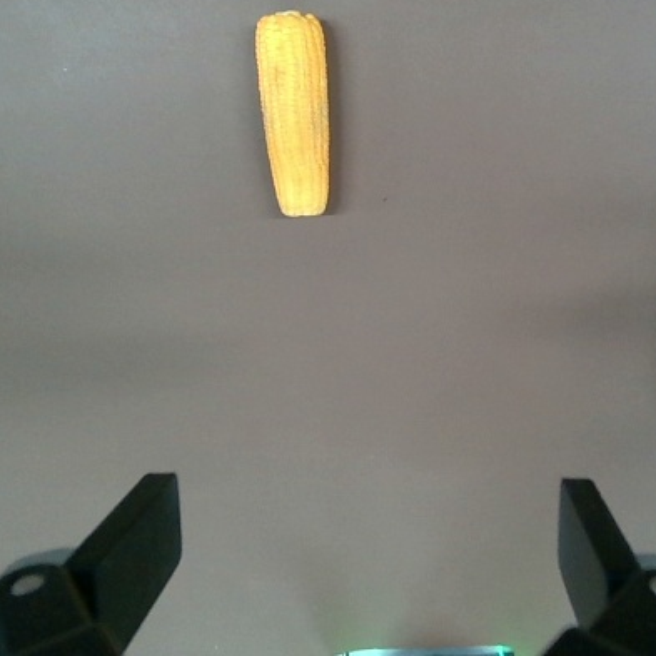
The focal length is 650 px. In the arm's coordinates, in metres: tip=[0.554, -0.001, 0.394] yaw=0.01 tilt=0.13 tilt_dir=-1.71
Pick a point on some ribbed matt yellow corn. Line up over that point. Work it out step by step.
Ribbed matt yellow corn: pixel (289, 39)
Going straight down, the gripper lands at: (409, 216)
Offset right in the picture ≈ -0.084 m
Offset up in the picture ≈ 0.141 m
Picture right, in the arm's axes = (cos(yaw), sin(yaw)) = (cos(0.01), sin(0.01)) = (1.000, 0.010)
Picture up, in the arm's axes = (-sin(yaw), cos(yaw)) = (-0.010, 1.000)
Move = offset right × picture right + offset up × picture up = -0.084 × (1.000, 0.010) + 0.141 × (-0.010, 1.000) = (-0.085, 0.140) m
New position = tip + move = (0.554, -0.001) + (-0.085, 0.140) = (0.469, 0.139) m
Distance to move = √((-0.085)² + 0.140²) = 0.164 m
Lined up to begin with (within 0.02 m)? 0.164 ≥ 0.02, so no
